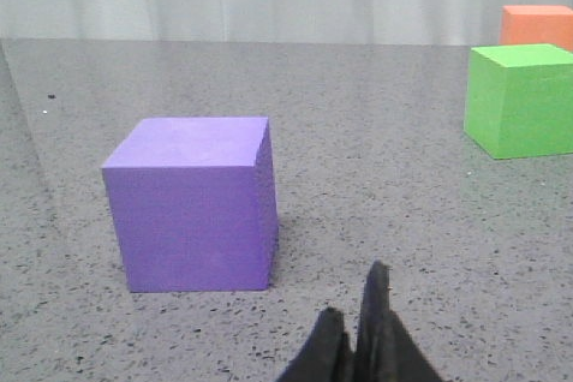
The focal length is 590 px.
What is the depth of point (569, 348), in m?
0.224
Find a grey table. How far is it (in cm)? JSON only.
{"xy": [555, 318], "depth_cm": 24.1}
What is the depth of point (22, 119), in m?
0.466
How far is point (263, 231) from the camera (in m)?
0.251
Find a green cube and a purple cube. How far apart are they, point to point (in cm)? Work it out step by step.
Green cube: at (525, 99), depth ≈ 37.8 cm
Purple cube: at (197, 203), depth ≈ 23.8 cm
Difference across the image ≈ 18.4 cm
Depth difference = 37.8 − 23.8 = 14.0 cm
Total distance = √(difference across the image² + depth difference²) = √(18.4² + 14.0²) = 23.1 cm
